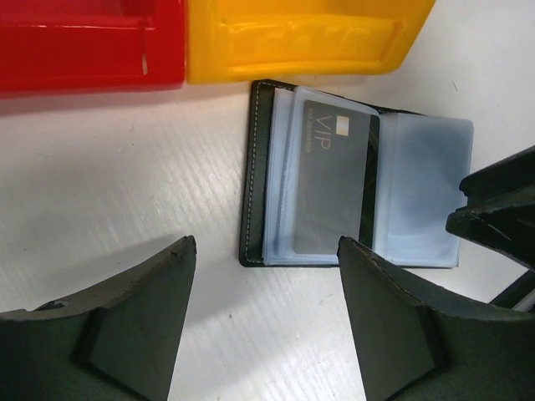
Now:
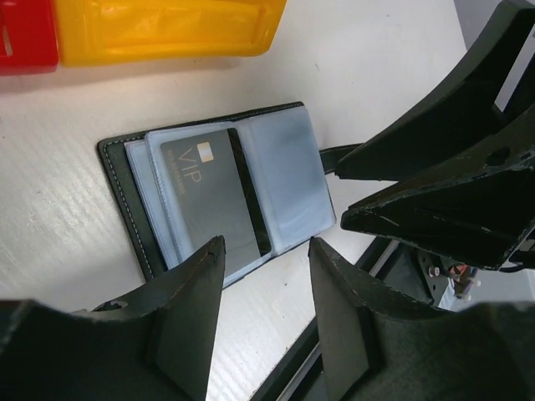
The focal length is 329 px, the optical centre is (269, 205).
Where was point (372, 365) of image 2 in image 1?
on the gripper
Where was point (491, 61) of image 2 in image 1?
out of view
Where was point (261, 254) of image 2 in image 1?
hidden
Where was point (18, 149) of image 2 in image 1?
[143, 156]
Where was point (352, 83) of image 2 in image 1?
[498, 105]
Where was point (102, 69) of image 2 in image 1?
[225, 85]
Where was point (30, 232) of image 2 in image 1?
[141, 232]
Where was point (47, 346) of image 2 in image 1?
on the gripper
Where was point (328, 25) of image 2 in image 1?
[478, 37]
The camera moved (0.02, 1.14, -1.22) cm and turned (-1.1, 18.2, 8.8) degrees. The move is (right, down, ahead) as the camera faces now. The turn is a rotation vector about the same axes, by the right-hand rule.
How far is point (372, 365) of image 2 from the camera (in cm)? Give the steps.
Match in image 1: it moves with the camera, so can't triangulate
Estimated depth ≈ 5.8 cm
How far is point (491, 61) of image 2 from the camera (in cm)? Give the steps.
Match in image 1: out of view, so can't triangulate
Estimated depth ≈ 16.2 cm
